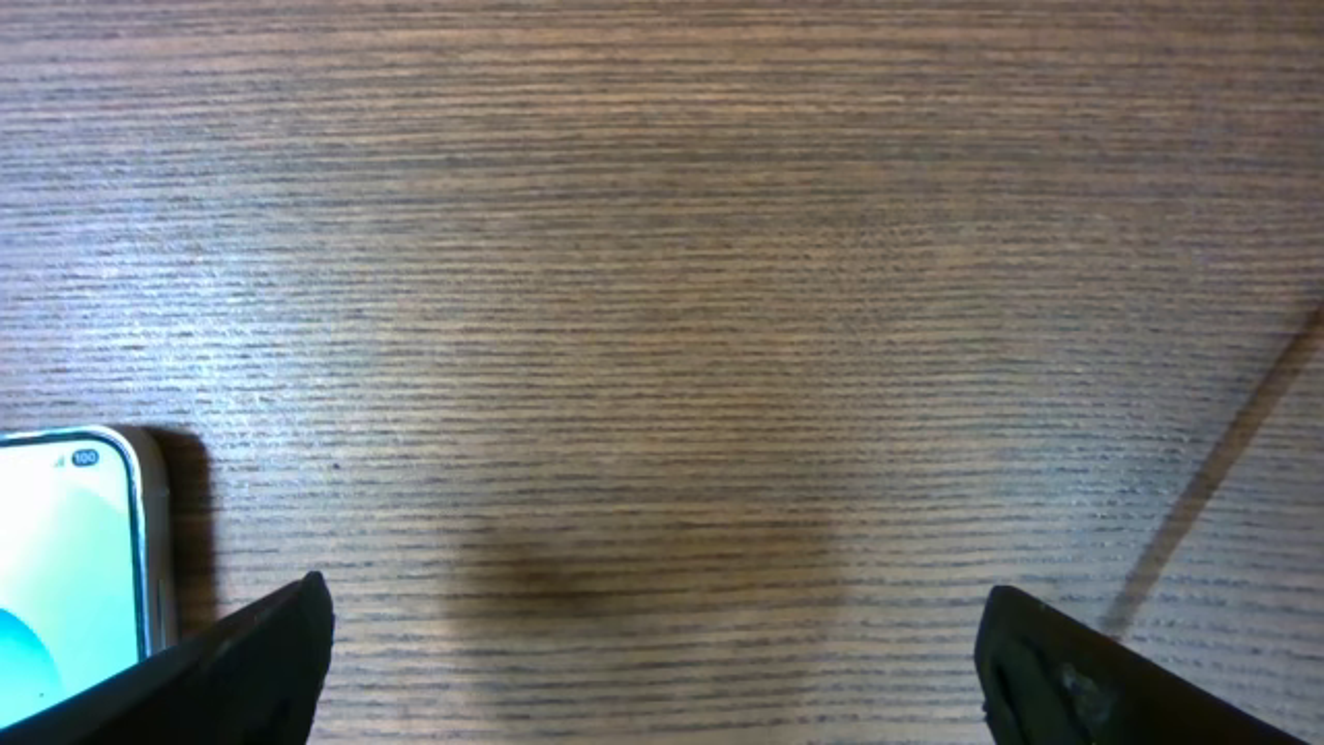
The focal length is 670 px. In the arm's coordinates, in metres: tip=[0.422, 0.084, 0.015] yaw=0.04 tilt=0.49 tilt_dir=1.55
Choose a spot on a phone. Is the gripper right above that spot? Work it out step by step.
Phone: at (85, 489)
Where the gripper would land: (650, 574)
Gap right in the image ~ -0.094 m
Gap up in the image ~ 0.015 m
Image right, in the arm's axes = (cos(yaw), sin(yaw)) = (cos(0.04), sin(0.04)) = (0.999, 0.040)
Image up, in the arm's axes = (-sin(yaw), cos(yaw)) = (-0.040, 0.999)
Move = gap right * image right + gap up * image up = -0.094 * (0.999, 0.040) + 0.015 * (-0.040, 0.999) = (-0.095, 0.011) m
Goal = tip + move = (0.422, 0.084) + (-0.095, 0.011) = (0.327, 0.095) m
Length of the move = sqrt((-0.095)**2 + 0.011**2) = 0.096 m
Lined up (within 0.02 m)? 0.096 >= 0.02, so no
